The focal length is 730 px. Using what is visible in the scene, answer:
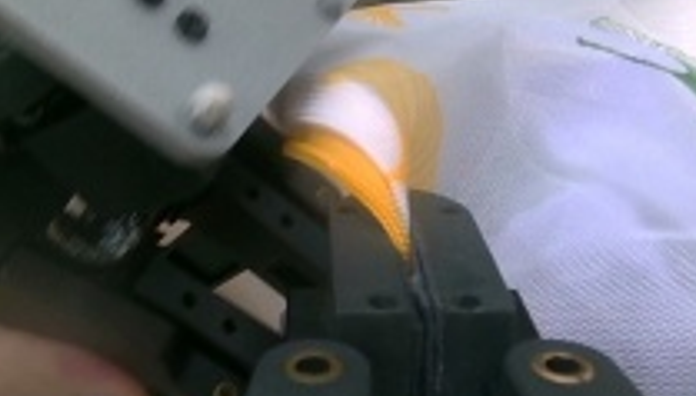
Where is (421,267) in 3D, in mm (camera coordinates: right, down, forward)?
(9, 9, 90)

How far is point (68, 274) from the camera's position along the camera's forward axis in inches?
5.13

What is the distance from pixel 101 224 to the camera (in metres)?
0.133

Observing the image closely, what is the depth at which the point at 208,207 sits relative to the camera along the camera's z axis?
0.141m

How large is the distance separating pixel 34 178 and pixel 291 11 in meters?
0.057

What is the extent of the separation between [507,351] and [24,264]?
0.089m

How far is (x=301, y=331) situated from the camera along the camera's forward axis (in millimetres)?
84

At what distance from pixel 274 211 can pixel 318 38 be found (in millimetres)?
35

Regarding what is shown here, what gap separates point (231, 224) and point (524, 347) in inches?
3.10

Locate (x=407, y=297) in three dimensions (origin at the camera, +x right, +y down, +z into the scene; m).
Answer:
(0.007, 0.011, 0.083)

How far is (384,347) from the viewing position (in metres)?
0.079

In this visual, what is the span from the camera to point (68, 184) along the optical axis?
126mm

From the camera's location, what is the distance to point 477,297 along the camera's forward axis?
0.267ft

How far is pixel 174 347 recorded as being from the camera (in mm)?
141

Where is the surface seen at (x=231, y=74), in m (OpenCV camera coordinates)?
(-0.016, -0.017, 0.097)

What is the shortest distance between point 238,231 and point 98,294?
2.8cm

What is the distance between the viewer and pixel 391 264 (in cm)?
8.9
